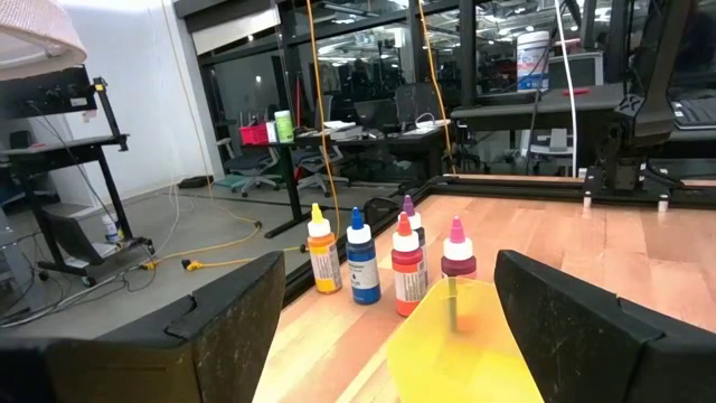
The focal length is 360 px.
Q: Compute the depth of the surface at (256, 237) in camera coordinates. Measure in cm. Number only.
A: 325.6
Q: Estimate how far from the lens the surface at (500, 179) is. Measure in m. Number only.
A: 0.864
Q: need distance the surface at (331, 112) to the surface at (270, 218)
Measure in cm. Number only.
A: 124.0
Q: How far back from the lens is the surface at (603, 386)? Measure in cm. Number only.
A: 7.0
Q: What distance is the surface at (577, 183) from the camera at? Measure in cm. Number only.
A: 76.5
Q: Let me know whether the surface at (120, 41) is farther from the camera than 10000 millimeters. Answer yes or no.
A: No
